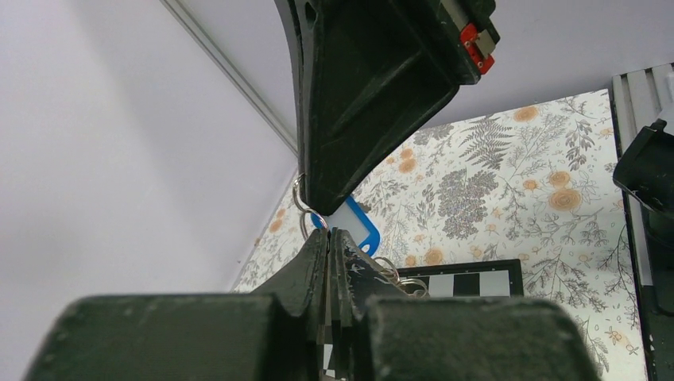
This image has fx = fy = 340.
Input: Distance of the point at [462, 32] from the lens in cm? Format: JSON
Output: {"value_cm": 12.2}
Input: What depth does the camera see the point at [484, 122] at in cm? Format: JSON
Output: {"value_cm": 67.7}
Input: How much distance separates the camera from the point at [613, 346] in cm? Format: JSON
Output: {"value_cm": 35.1}
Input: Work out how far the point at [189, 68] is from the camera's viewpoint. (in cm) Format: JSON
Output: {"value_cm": 77.6}
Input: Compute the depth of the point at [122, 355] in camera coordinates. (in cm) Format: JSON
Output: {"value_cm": 3.0}
